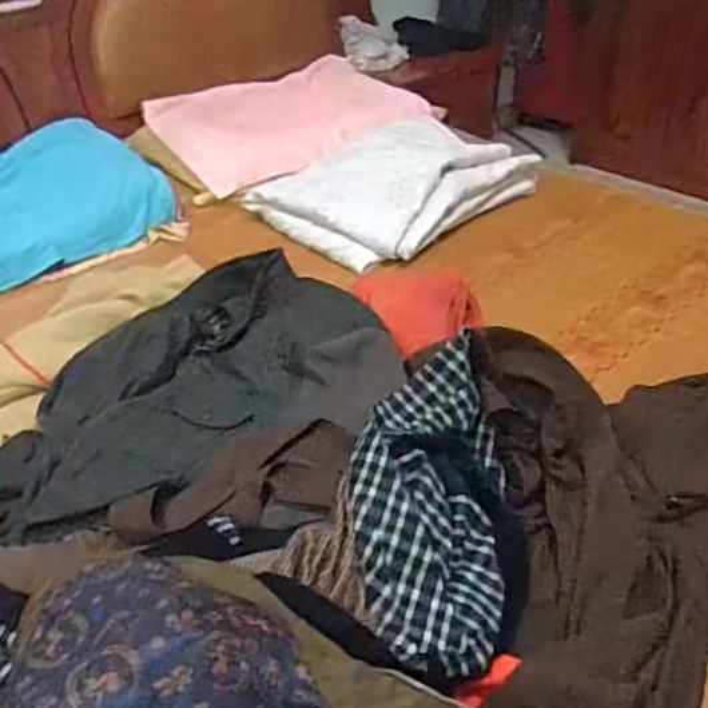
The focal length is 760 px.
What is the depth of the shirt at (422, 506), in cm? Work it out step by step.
Edges: (460, 332), (457, 680)
Physical span: about 34.6 cm
Span in the image = sqrt((460 - 457)^2 + (680 - 332)^2) = 348 px
Depth = focal length * physical span / span in the image = 760 * 34.6 / 348 = 75.6 cm
